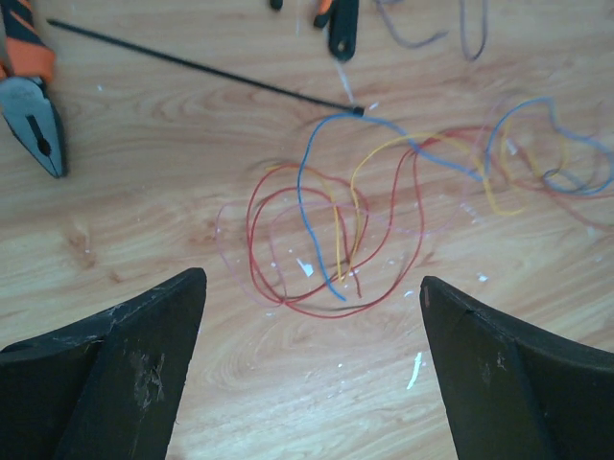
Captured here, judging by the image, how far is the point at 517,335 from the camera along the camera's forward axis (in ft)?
0.28

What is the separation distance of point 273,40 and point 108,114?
0.15 meters

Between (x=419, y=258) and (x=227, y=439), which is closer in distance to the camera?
(x=227, y=439)

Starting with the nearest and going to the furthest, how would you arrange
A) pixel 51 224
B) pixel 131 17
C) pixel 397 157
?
pixel 51 224
pixel 131 17
pixel 397 157

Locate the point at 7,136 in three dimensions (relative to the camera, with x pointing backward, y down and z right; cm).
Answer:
(-25.4, -6.6, -21.0)

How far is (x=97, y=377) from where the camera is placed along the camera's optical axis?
7.7 cm

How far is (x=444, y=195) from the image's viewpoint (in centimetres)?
35.8

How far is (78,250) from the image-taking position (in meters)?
0.26

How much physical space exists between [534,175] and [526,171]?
1.3 cm

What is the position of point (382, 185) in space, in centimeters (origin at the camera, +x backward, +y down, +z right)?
(-33.9, -4.3, 6.3)

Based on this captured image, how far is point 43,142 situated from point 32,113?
0.064 feet

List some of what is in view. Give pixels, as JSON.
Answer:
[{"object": "blue strand", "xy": [313, 138]}]

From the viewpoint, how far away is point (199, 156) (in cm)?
29.2

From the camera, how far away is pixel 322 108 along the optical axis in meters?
0.33

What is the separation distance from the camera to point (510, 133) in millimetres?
388

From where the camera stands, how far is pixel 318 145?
1.058 ft

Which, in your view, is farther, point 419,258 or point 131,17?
point 419,258

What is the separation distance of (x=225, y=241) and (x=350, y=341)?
0.442 ft
